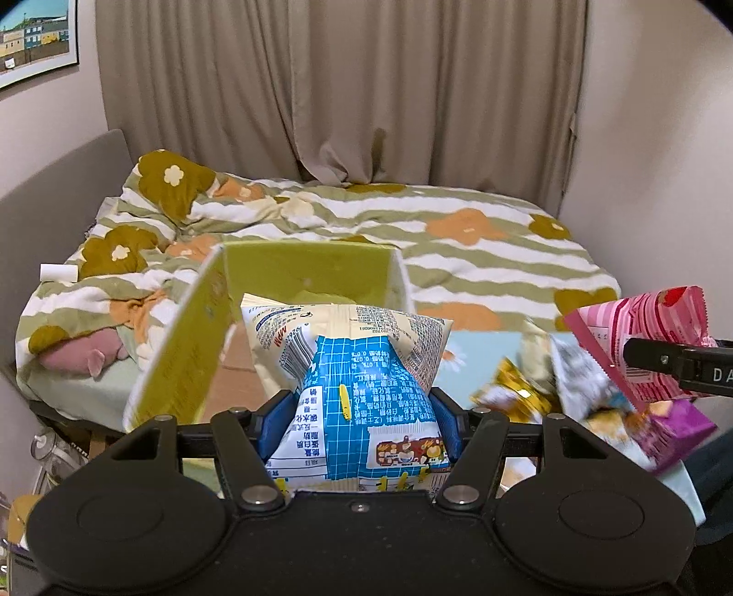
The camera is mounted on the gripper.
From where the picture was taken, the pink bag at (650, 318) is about 6.3 in away.
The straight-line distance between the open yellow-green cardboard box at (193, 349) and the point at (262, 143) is 45.6 in.
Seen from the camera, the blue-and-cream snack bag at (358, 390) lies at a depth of 4.5 in.
